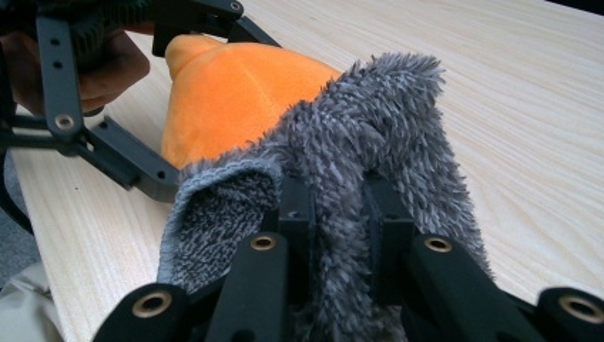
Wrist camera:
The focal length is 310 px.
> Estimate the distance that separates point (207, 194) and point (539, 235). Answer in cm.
20.3
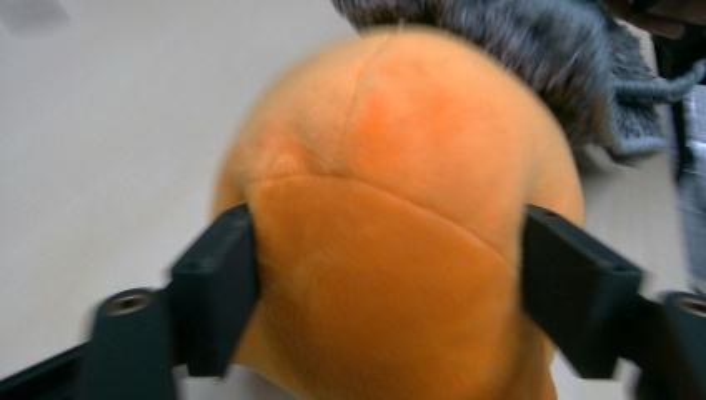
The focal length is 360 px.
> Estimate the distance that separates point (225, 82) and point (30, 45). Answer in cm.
15.8
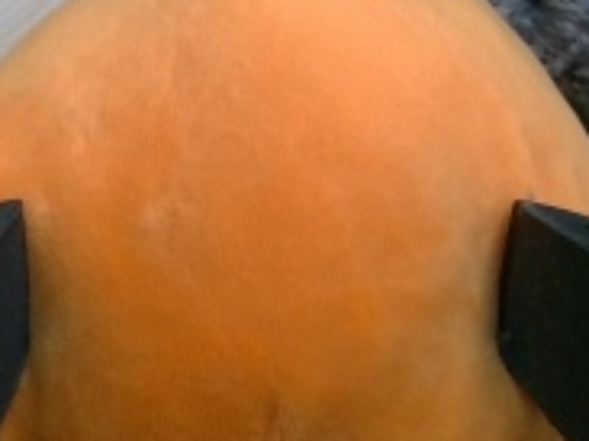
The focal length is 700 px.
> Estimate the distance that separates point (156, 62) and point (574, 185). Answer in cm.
6.3
